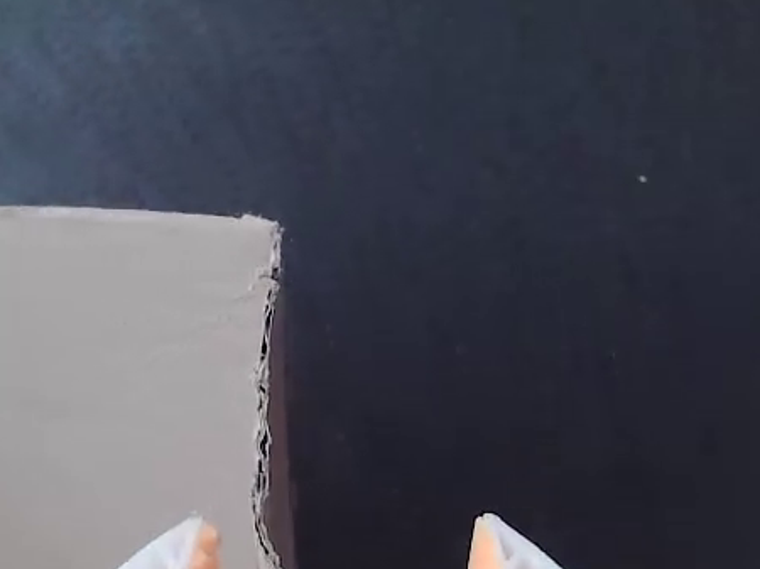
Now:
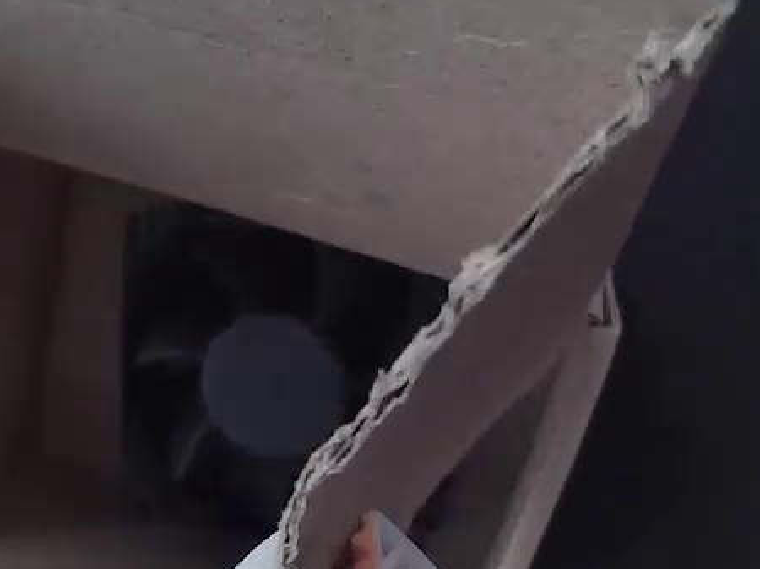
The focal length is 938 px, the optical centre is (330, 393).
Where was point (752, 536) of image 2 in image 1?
out of view
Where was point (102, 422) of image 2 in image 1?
out of view
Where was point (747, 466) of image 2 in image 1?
out of view
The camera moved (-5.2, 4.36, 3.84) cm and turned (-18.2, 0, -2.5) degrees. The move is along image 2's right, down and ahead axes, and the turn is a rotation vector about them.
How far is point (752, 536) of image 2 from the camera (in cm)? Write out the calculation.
Same point in image 1: out of view, so can't triangulate
Depth by eye ~ 25.8 cm
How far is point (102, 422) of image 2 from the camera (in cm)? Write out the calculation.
Same point in image 1: out of view, so can't triangulate
Depth by eye ~ 31.2 cm
